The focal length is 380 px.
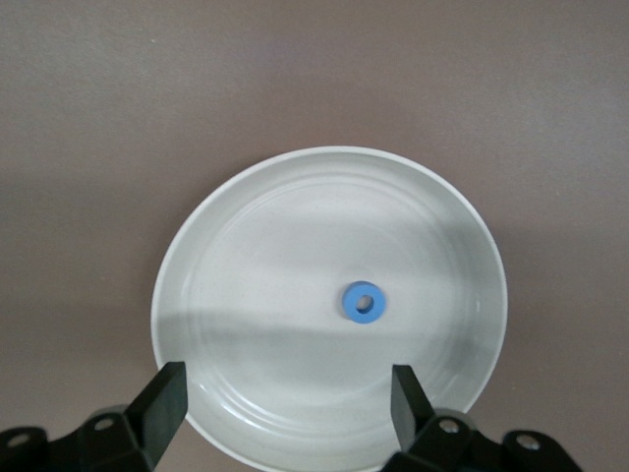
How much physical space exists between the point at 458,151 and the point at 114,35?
7.71 inches

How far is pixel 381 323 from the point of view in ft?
0.769

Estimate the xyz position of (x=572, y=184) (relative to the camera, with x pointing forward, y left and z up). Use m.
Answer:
(0.231, -0.157, 0.033)

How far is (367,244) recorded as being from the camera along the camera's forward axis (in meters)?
0.222

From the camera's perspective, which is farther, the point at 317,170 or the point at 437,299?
the point at 437,299

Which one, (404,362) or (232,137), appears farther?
(404,362)

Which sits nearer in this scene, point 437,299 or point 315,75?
point 315,75

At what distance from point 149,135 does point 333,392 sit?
18.9 cm

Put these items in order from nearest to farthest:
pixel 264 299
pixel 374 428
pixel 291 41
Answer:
pixel 291 41 → pixel 264 299 → pixel 374 428

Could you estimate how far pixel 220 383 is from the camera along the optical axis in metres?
0.230

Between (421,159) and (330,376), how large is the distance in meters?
0.144

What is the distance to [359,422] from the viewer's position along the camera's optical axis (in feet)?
0.805

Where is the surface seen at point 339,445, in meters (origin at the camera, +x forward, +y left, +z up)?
(0.243, -0.015, -0.134)

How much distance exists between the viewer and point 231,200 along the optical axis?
19.7 centimetres

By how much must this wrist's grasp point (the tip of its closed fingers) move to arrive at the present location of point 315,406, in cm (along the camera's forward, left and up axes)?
(8.0, -1.0, -4.9)

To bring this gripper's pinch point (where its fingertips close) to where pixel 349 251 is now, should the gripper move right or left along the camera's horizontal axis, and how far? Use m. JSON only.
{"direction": "right", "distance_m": 0.030}

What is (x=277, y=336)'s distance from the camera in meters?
0.230

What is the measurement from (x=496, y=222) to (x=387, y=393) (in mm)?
128

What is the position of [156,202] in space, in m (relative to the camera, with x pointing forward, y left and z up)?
(0.212, 0.090, 0.020)

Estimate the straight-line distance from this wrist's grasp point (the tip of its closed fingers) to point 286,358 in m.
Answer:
0.072

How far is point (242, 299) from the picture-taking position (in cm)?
22.2

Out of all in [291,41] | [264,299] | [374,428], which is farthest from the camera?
[374,428]

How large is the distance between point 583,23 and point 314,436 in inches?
11.49

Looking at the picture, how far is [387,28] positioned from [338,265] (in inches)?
5.24

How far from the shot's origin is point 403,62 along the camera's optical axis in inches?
8.19

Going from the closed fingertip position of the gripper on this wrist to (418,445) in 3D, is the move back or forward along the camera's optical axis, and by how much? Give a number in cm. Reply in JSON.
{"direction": "back", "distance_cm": 6.5}

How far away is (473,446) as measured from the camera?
0.102 meters
